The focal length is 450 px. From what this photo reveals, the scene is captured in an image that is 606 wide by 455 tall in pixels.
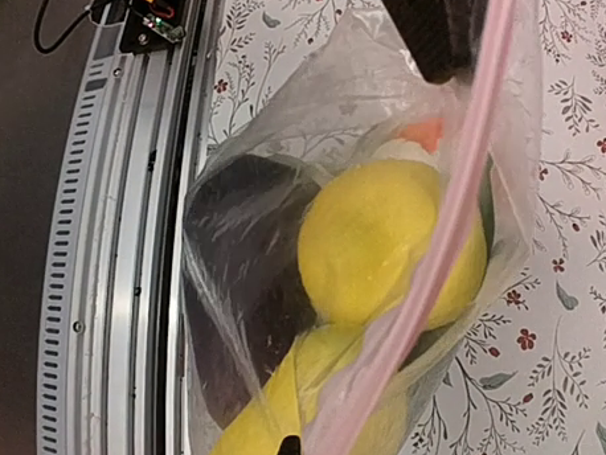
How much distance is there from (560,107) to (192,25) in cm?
39.2

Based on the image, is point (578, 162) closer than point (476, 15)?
No

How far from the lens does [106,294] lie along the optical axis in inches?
15.39

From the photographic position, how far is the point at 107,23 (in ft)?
1.579

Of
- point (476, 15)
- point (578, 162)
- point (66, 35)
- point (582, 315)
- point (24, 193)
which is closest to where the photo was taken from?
point (476, 15)

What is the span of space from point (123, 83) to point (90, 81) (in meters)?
0.050

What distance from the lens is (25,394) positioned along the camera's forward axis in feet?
1.237

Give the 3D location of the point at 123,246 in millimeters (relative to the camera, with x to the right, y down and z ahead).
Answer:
(-167, 18, 399)

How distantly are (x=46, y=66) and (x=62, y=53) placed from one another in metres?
0.027

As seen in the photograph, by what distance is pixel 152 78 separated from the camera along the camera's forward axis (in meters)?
0.445

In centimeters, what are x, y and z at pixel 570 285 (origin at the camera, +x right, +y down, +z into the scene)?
(22.4, 4.9, 33.0)

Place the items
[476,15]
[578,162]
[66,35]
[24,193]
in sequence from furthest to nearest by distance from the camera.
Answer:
[66,35] > [24,193] > [578,162] > [476,15]

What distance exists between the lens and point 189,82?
1.434 ft

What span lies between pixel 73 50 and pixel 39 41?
0.067 m

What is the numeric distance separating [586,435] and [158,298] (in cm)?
39.0

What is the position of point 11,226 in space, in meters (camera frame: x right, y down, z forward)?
(-0.322, 0.000, 0.428)

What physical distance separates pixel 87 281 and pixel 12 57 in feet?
1.179

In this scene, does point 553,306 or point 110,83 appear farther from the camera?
point 110,83

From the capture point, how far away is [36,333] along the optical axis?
1.284 ft

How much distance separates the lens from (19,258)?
416 mm

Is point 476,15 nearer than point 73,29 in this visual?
Yes

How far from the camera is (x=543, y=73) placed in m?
0.382

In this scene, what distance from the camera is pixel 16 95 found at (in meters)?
0.479
